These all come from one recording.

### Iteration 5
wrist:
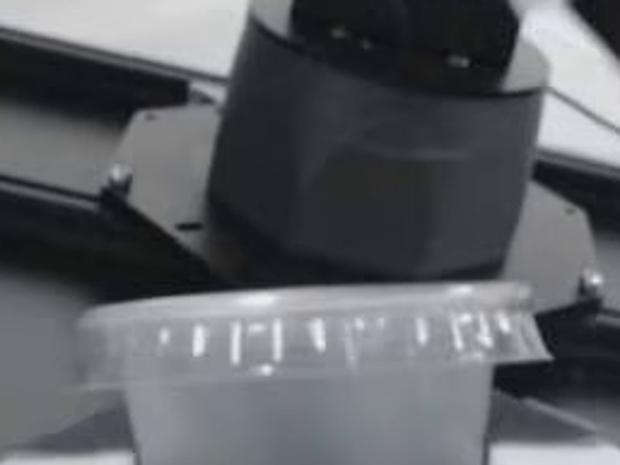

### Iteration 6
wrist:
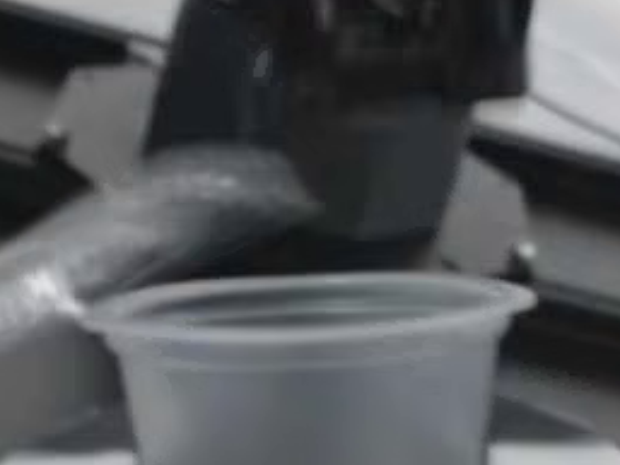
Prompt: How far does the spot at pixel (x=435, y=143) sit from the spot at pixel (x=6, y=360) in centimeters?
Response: roughly 18.1 centimetres

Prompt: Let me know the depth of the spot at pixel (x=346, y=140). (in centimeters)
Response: roughly 55.2 centimetres

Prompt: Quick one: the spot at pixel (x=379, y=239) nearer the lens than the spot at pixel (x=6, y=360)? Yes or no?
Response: no

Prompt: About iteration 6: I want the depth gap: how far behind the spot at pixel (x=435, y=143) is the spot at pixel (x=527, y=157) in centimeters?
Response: roughly 17.6 centimetres

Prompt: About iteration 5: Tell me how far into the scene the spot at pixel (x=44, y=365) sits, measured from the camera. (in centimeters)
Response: roughly 50.6 centimetres

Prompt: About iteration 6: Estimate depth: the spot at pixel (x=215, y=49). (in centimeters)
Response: roughly 56.3 centimetres

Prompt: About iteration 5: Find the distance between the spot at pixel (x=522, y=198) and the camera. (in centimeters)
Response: roughly 59.5 centimetres

